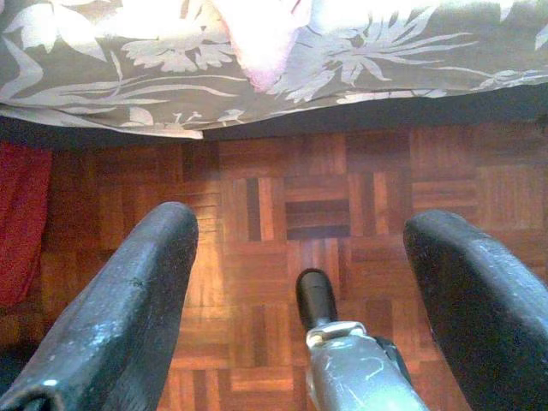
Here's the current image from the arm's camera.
1. Where along the depth axis is the spot at (134, 265), counting from the camera? Use inches. Roughly is fine. Format: JSON
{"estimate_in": 3}
2. Tell me the distance from the viewpoint to the spot at (167, 256). Use inches. Roughly is fine. Format: JSON
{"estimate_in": 3}
3. If I drew a straight line from the spot at (191, 196) to the spot at (134, 265), how long would it be? Use inches. Roughly is fine. Format: JSON
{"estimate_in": 26}
4. Depth estimate for the spot at (290, 195), please. Use inches. Roughly is fine. Format: JSON
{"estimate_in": 28}
5. Which of these is closer to the viewer: the spot at (195, 119) or the spot at (191, 196)? Format: JSON
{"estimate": "spot at (195, 119)"}
6. Work out how far the spot at (261, 336) is from the camera's viewpoint. Use inches. Roughly is fine. Format: JSON
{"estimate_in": 28}
